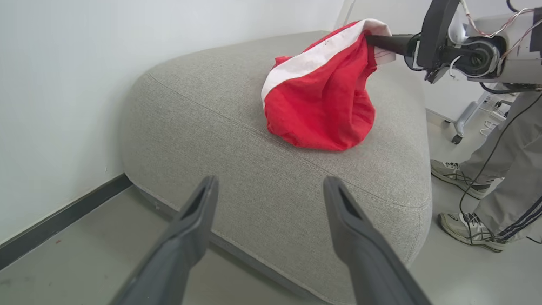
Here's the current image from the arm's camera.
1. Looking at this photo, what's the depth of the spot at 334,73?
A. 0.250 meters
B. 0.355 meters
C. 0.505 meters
B
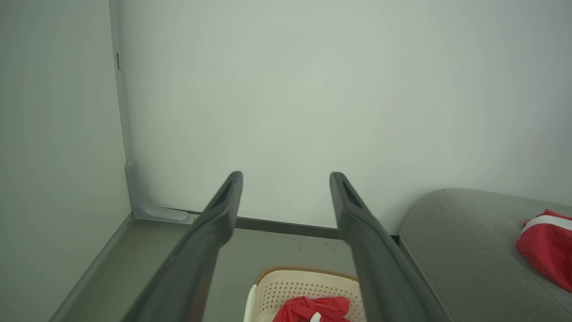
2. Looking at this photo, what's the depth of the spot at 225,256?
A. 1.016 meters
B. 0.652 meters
B
